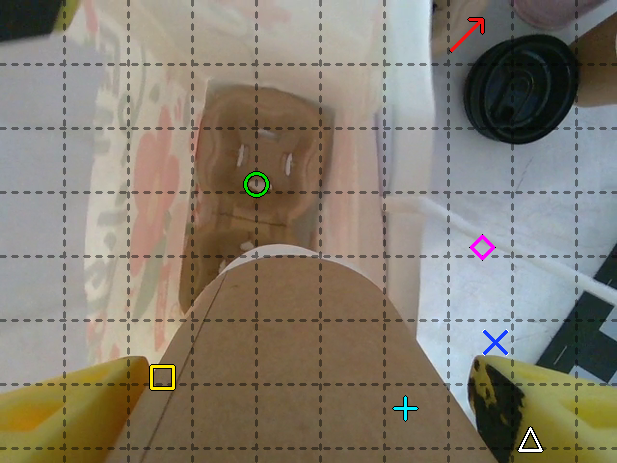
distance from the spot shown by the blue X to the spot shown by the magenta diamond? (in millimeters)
103 mm
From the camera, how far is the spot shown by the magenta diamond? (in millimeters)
386 mm
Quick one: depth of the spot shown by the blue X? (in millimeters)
398 mm
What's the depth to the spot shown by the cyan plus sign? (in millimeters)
62 mm
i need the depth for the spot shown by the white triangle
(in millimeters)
69 mm
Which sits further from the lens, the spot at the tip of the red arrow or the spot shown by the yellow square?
the spot at the tip of the red arrow
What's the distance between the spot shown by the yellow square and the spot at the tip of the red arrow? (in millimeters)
424 mm
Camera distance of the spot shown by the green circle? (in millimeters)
332 mm
